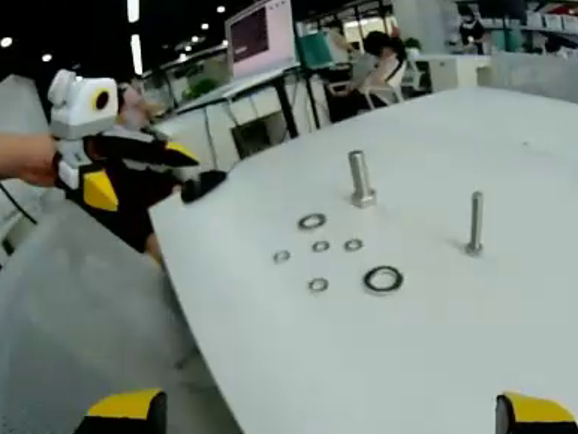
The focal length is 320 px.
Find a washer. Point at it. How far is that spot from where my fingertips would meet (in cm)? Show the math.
Where the fingertips would meet: pixel (325, 405), depth ~ 12.5 cm
Washer: pixel (384, 271), depth ~ 27.1 cm
Ahead = object depth - fingertip depth = 27.1 - 12.5 = 14.6 cm
Right of the fingertips ~ 5.4 cm
Down from the fingertips ~ -5.2 cm
Straight-line distance = sqrt(ahead**2 + right**2 + down**2) = sqrt(14.6**2 + 5.4**2 + (-5.2)**2) = 16.4 cm
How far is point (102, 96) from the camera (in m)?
0.259
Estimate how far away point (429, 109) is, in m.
0.695
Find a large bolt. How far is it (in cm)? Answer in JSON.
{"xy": [363, 196], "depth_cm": 37.7}
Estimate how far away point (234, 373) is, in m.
0.219
